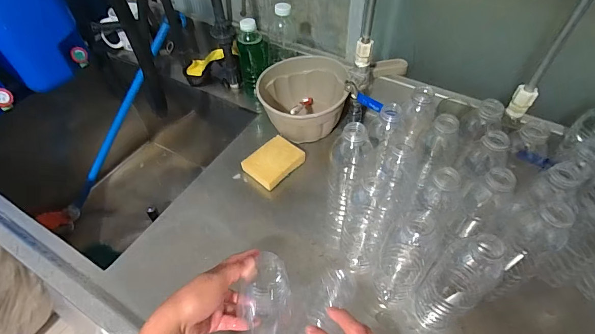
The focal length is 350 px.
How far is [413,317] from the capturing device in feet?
1.616

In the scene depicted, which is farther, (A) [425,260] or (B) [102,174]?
(B) [102,174]

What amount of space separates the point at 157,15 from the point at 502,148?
88.4 centimetres

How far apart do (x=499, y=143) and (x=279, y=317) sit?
1.231 feet

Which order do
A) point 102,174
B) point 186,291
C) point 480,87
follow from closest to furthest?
point 186,291
point 480,87
point 102,174

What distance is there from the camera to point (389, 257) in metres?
0.524

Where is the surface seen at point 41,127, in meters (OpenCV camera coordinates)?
(-0.747, -0.117, 1.014)

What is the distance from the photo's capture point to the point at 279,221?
60.6 cm

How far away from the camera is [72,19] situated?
0.815 metres

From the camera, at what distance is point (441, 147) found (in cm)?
47.3

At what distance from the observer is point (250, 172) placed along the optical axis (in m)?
0.645

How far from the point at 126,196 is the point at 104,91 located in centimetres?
34.4

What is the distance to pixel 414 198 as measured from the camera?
1.676ft

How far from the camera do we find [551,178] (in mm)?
405

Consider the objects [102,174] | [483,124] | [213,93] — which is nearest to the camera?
[483,124]

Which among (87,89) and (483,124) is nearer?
(483,124)

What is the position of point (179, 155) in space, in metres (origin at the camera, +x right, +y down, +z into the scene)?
(-0.413, -0.040, 1.212)

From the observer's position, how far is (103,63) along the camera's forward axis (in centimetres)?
96.1

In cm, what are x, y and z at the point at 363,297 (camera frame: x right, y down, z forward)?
(9.8, 19.4, 51.8)

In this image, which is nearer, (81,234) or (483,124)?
(483,124)

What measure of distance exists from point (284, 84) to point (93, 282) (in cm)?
51.2

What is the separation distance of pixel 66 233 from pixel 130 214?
0.187 meters

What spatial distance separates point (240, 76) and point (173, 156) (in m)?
0.529
